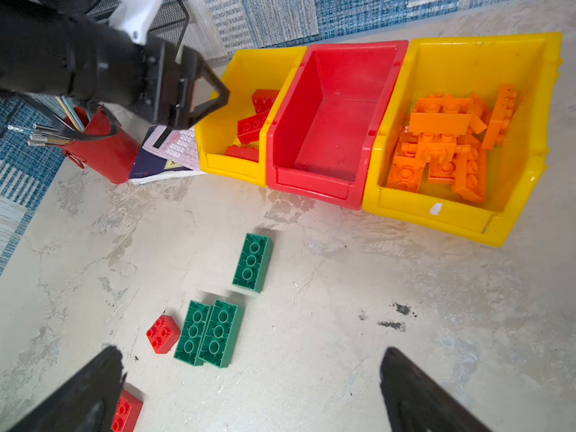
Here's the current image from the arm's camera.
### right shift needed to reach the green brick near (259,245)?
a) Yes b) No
a

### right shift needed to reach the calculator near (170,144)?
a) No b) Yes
a

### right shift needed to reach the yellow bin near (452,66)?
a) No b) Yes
b

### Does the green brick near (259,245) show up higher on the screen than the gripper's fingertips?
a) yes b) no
a

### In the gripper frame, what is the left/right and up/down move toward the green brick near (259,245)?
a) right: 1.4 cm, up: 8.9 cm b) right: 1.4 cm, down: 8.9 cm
b

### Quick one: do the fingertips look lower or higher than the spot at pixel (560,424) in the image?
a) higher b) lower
a

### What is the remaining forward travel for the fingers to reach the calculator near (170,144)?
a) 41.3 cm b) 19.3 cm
a

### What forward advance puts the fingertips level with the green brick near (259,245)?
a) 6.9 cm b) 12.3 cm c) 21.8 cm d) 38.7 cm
c

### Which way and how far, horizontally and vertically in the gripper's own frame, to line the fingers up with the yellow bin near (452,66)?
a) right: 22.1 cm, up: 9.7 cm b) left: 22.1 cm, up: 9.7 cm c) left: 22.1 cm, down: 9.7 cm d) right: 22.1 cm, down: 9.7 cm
a

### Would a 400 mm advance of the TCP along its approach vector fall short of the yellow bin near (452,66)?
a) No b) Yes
a

